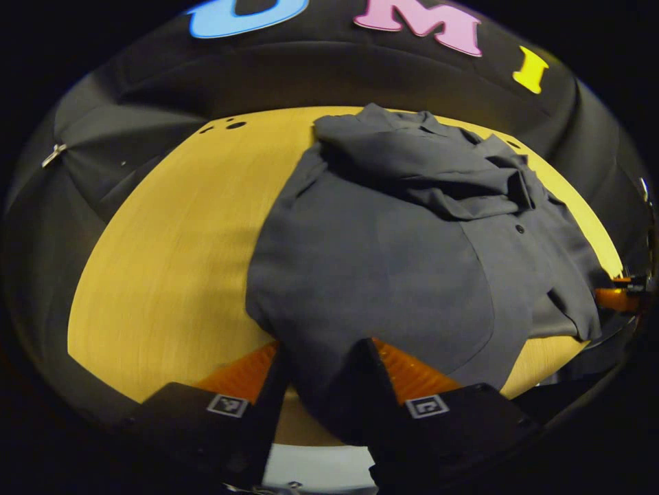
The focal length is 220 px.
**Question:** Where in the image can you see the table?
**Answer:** (165, 261)

